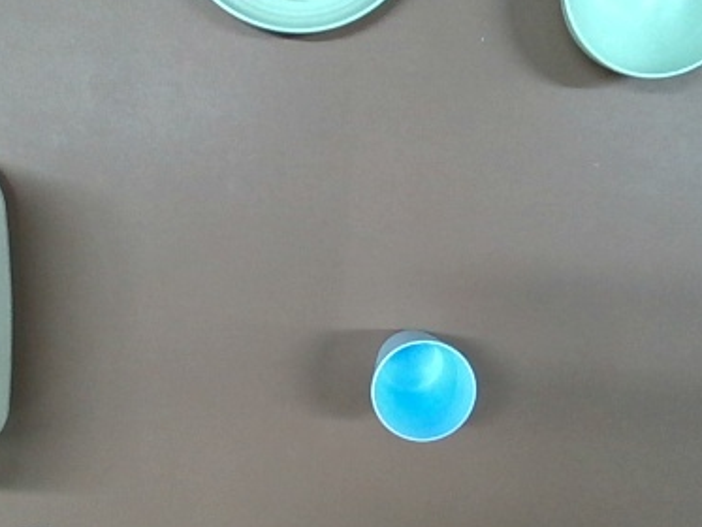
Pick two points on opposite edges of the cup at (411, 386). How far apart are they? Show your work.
True size ≈ 8.5 cm
Endpoints: (371, 386), (475, 386)
Size in the image = 475 - 371 = 104 px
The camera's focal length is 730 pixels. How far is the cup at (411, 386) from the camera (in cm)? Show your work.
Depth = focal length × true size / size in the image = 730 × 8.5 / 104 = 59.7 cm
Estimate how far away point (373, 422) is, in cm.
62.8
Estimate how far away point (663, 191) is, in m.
0.590
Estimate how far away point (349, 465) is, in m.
0.636
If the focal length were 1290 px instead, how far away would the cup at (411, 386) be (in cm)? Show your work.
Depth = focal length × true size / size in the image = 1290 × 8.5 / 104 = 105.4 cm
